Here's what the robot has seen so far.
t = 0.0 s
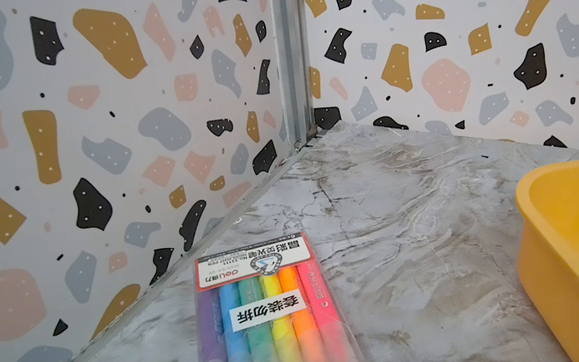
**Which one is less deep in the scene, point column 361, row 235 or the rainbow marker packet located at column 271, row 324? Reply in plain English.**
the rainbow marker packet located at column 271, row 324

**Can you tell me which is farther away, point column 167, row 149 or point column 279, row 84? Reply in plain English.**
The more distant is point column 279, row 84.

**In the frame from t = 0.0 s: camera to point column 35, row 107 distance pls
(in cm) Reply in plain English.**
The depth is 28.7 cm.

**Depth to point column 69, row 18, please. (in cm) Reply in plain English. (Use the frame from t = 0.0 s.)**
30.2 cm.

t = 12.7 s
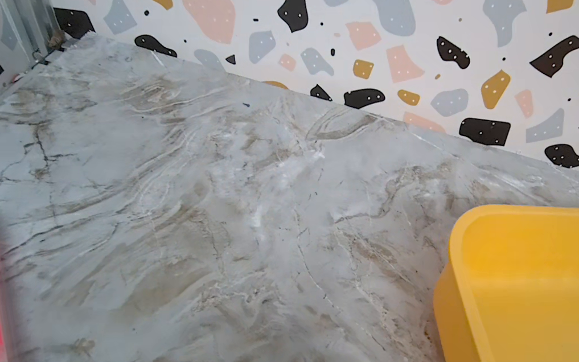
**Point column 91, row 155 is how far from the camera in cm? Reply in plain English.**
I'd say 34.4 cm.

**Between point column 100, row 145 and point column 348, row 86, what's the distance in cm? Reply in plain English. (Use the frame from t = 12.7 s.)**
Somewhere around 25.6 cm.

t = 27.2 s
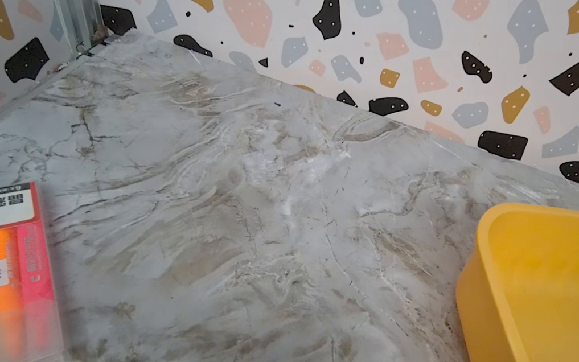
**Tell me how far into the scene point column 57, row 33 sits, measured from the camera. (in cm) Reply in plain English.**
It's 48.2 cm away.

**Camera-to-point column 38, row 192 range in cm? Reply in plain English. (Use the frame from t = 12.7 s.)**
I'd estimate 31.2 cm.

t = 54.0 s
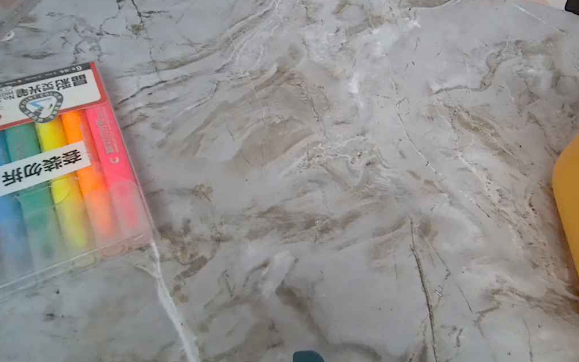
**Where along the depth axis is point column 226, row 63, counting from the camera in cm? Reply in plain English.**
31.1 cm.

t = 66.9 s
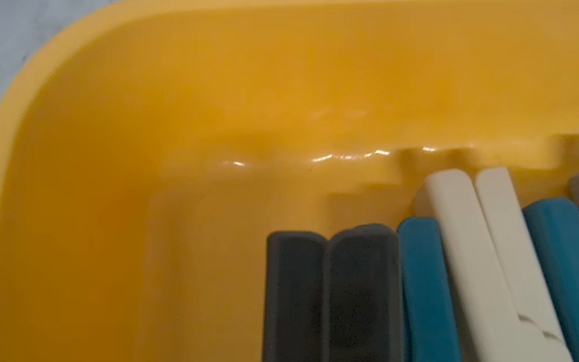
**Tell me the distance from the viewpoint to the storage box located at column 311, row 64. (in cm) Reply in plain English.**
Depth: 13.1 cm.

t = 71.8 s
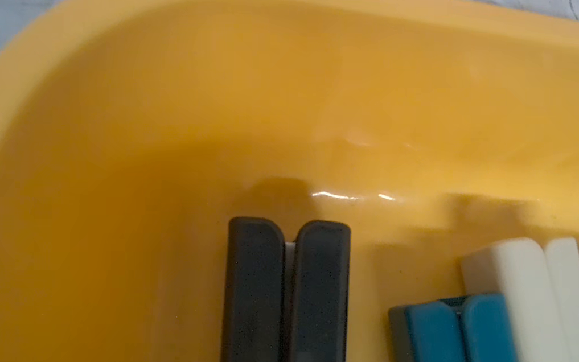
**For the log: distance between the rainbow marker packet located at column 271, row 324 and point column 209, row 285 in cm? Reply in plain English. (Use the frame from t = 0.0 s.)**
Estimated: 6.2 cm.

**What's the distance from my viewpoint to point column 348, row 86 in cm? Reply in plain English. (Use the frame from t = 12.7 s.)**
I'd estimate 43.9 cm.

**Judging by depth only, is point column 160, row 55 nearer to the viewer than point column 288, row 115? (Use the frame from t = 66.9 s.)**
Yes.

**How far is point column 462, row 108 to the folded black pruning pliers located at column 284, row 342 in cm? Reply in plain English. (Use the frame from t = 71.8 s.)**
They're about 7.2 cm apart.

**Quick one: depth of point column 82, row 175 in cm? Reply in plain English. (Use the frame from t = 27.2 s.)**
32.4 cm from the camera.

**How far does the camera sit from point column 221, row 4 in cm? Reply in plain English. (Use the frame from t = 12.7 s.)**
41.9 cm or so.

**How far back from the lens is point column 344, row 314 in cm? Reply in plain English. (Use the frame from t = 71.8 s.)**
9.4 cm from the camera.

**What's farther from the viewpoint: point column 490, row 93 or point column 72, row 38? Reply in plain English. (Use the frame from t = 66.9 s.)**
The farther one is point column 490, row 93.

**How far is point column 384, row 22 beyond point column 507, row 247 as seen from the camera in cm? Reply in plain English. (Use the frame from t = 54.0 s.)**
11.2 cm farther.

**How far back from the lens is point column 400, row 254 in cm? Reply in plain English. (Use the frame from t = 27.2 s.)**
31.0 cm.

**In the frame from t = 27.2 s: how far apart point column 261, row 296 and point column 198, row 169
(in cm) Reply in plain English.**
approx 13.1 cm

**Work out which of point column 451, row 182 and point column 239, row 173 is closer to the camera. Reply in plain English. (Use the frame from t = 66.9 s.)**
Point column 451, row 182 is closest.

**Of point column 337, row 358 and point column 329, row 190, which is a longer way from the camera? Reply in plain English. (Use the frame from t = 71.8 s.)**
Point column 329, row 190 is deeper.

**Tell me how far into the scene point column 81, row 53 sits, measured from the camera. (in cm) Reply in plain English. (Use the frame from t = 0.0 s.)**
It's 31.1 cm away.

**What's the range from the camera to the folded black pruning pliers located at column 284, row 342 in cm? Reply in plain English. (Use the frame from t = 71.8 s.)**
About 9.1 cm.

